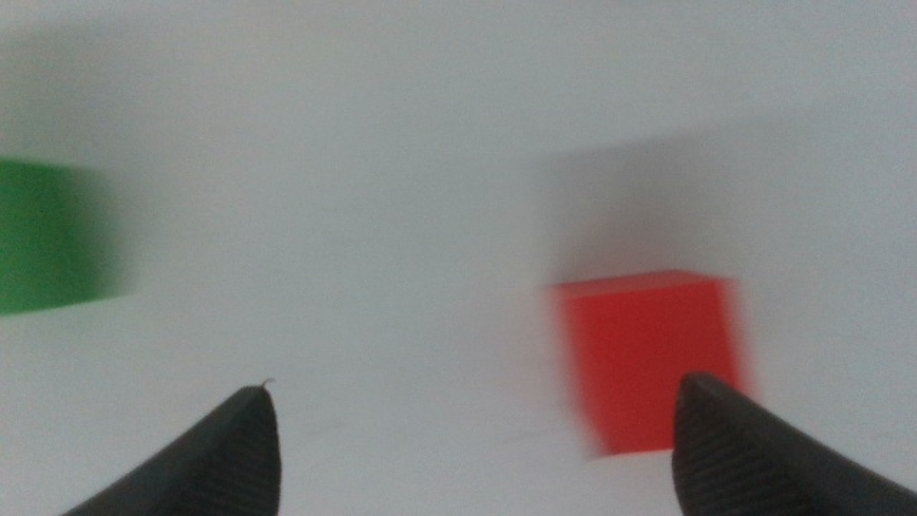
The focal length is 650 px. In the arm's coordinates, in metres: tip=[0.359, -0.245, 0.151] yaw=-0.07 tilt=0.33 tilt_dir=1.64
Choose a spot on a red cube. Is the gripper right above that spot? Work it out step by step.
Red cube: at (648, 321)
Going straight down, the gripper lands at: (491, 317)
Gap right in the image ≈ 0.047 m
Gap up in the image ≈ 0.005 m
Image right, in the arm's axes = (cos(yaw), sin(yaw)) = (cos(-0.07), sin(-0.07)) = (0.998, -0.070)
Image up, in the arm's axes = (-sin(yaw), cos(yaw)) = (0.070, 0.998)
Move = gap right × image right + gap up × image up = 0.047 × (0.998, -0.070) + 0.005 × (0.070, 0.998) = (0.047, 0.002) m
Goal = tip + move = (0.359, -0.245) + (0.047, 0.002) = (0.406, -0.243) m
Distance to move = √(0.047² + 0.002²) = 0.047 m
Lined up (within 0.02 m)? 0.047 ≥ 0.02, so no
